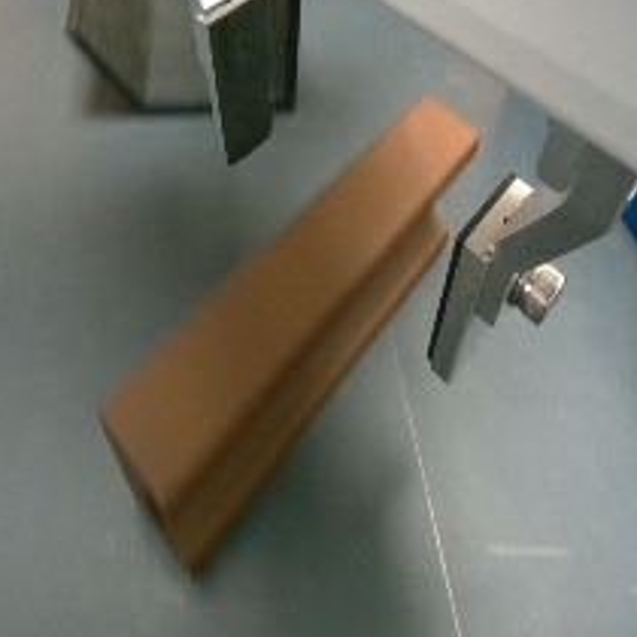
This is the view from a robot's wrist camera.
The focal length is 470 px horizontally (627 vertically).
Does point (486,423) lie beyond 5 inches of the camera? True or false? true
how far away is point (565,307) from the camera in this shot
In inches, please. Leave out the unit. 8
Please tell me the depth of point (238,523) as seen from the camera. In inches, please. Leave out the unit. 6
